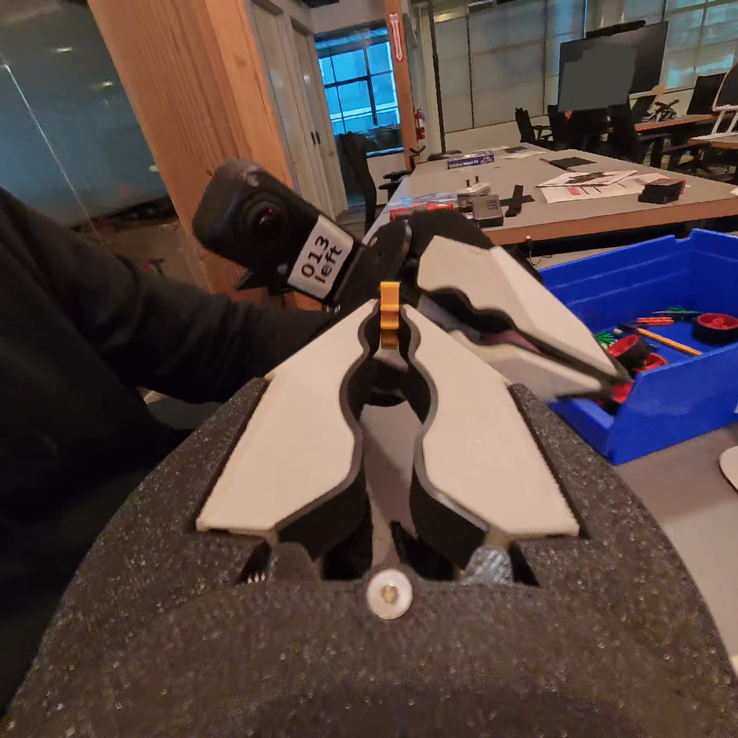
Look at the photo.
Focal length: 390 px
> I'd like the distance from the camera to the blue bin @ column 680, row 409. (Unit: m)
Roughly 0.287 meters
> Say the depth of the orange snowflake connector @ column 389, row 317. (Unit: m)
Roughly 0.132 meters
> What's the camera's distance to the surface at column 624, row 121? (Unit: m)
Roughly 2.089 meters
